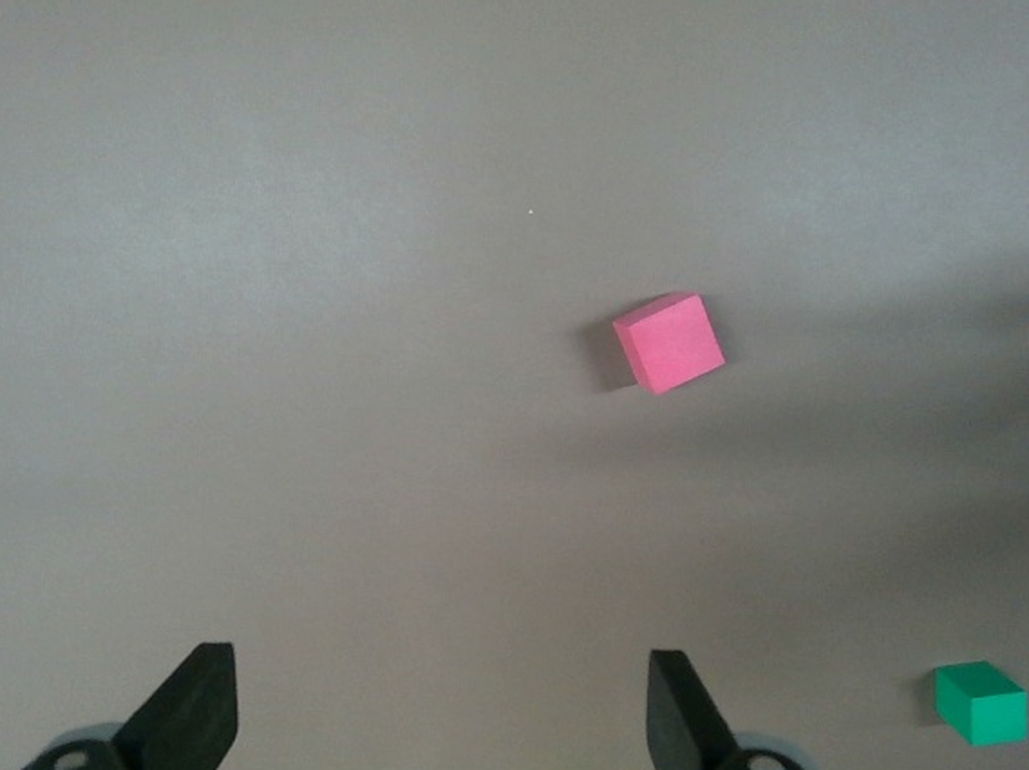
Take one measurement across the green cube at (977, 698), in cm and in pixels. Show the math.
Actual span ~ 7.4 cm
Endpoints: (977, 662), (977, 745)
Apparent span = 745 - 662 = 83 px
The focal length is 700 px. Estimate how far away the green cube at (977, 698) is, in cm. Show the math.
Distance from the camera = focal length * actual span / apparent span = 700 * 7.4 / 83 = 62.4 cm
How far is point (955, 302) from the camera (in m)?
0.590
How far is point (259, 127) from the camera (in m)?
0.555
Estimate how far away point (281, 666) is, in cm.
65.7
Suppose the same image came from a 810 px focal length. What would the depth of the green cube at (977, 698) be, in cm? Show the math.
Distance from the camera = focal length * actual span / apparent span = 810 * 7.4 / 83 = 72.2 cm
